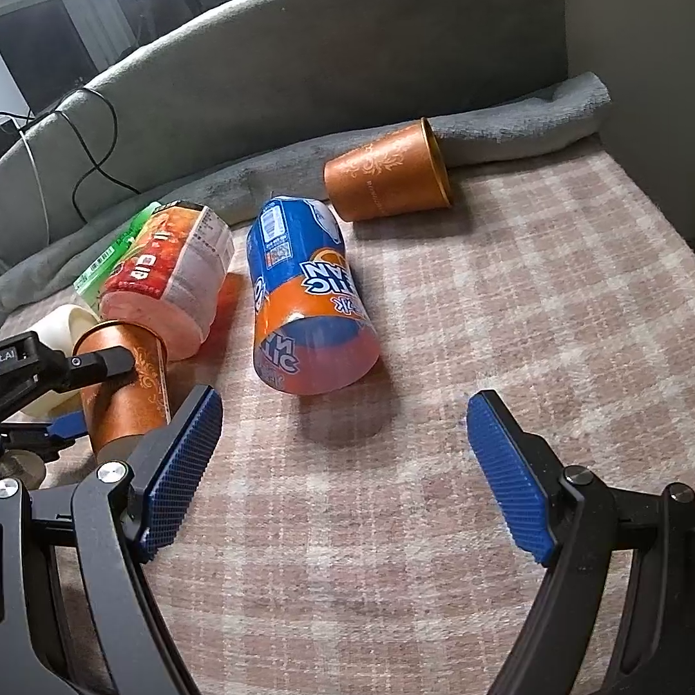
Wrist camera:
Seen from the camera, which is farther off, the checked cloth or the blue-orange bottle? The checked cloth
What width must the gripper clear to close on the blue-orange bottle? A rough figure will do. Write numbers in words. Six centimetres
